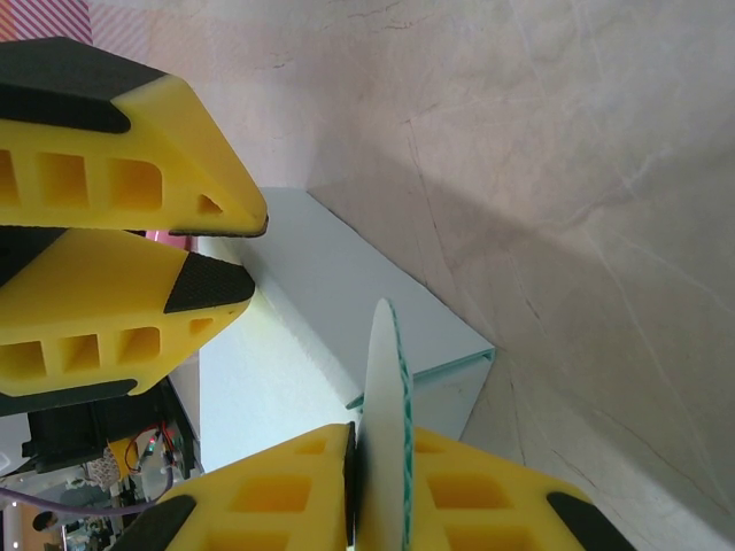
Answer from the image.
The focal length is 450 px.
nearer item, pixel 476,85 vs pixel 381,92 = pixel 476,85
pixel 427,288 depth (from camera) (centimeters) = 12.7
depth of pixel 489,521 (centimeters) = 5.7
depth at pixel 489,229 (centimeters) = 10.6
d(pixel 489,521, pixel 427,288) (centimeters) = 7.6
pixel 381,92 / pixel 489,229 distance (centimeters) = 5.4
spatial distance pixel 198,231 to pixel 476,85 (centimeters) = 7.1
